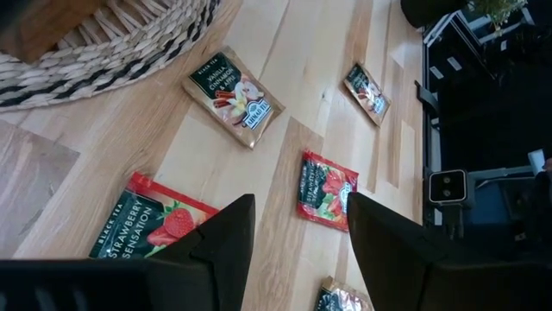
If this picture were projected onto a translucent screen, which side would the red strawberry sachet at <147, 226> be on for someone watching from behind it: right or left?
right

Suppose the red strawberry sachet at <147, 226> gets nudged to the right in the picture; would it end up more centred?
yes

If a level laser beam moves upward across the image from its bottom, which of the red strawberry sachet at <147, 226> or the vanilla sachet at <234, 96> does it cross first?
the red strawberry sachet

